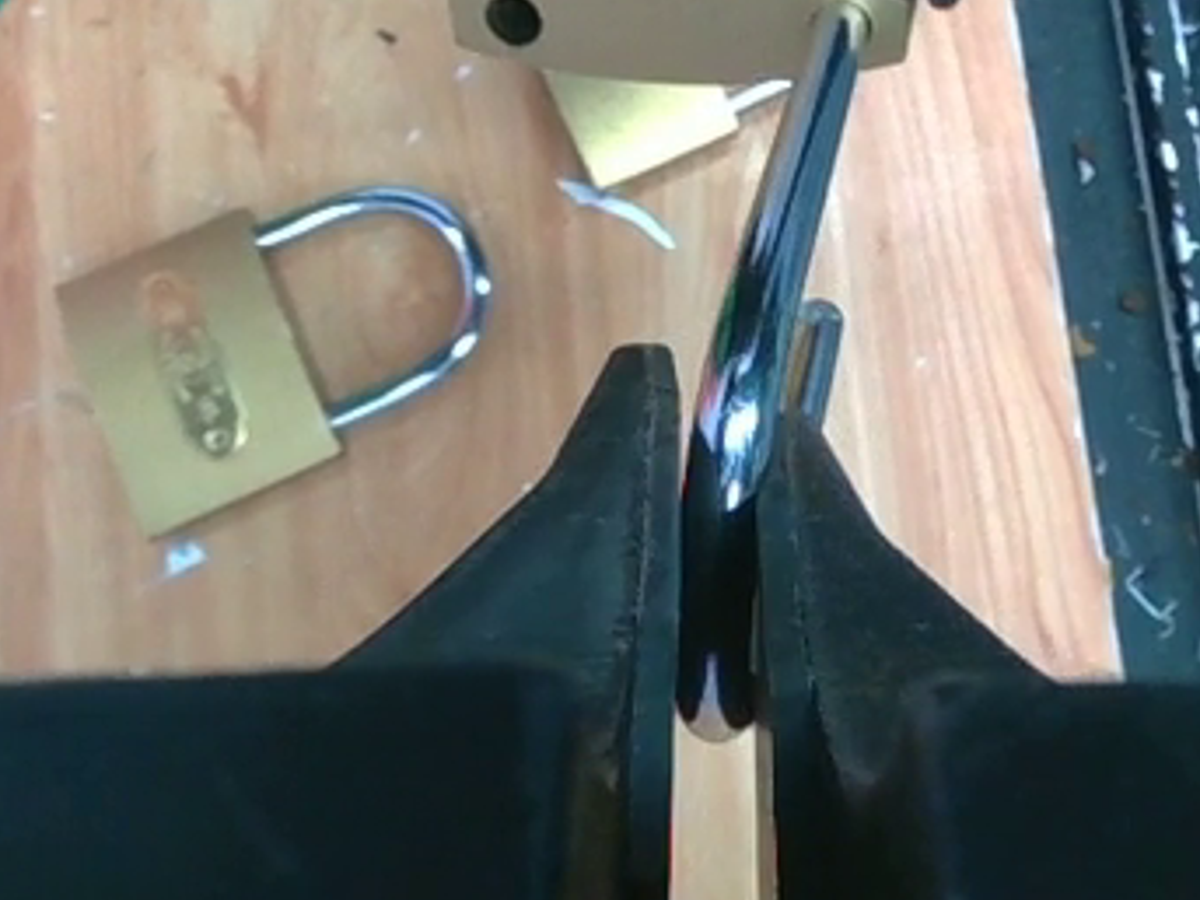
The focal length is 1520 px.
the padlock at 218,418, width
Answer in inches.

About 2.6 inches, judging by the image.

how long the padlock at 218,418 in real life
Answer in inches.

I make the padlock at 218,418 about 3.8 inches.

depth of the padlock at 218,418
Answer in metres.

Around 0.358 metres.

